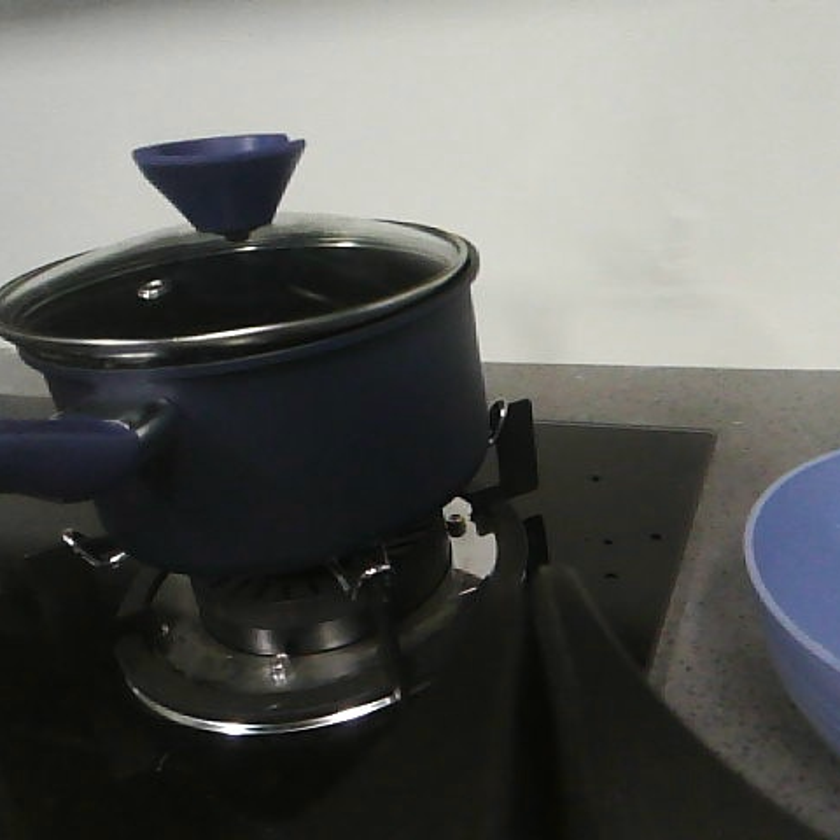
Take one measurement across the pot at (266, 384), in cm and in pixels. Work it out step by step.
Real span ≈ 16.4 cm
Opposite edges: (229, 139), (229, 573)
Span in the image = 573 - 139 = 434 px
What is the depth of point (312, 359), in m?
0.269
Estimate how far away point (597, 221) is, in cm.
57.6
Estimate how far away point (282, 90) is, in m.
0.598
